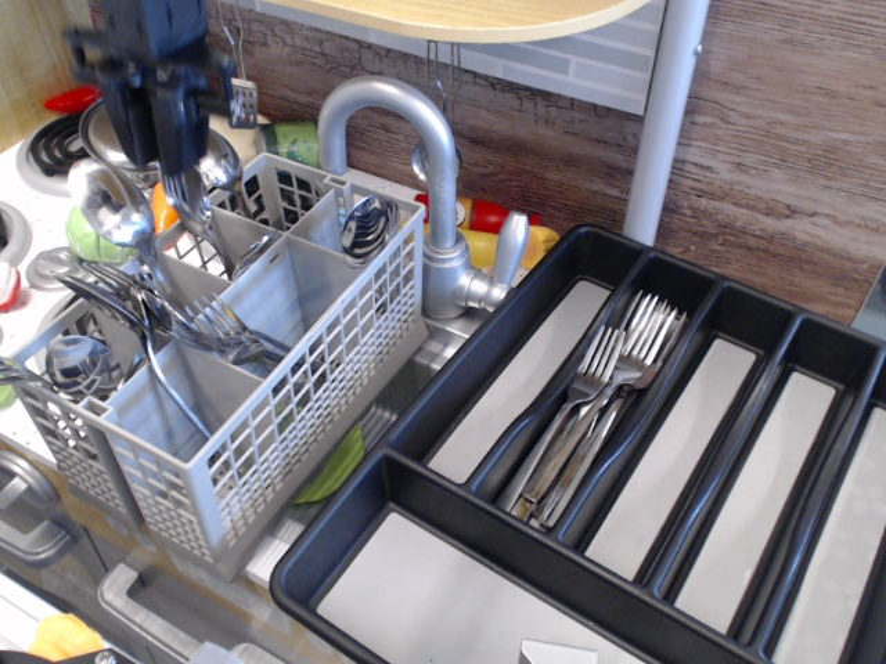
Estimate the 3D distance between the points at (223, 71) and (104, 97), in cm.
7.4
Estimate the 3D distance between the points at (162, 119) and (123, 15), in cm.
5.1
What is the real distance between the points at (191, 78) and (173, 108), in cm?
1.8
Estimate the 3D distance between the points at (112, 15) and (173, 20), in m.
0.028
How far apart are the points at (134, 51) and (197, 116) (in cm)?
4.2
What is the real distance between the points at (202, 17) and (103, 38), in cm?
5.0
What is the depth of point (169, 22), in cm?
40.9
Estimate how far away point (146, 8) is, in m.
0.393
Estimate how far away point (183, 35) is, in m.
0.421
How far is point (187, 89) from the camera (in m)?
0.419
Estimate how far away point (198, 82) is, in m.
0.426
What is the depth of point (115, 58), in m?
0.430
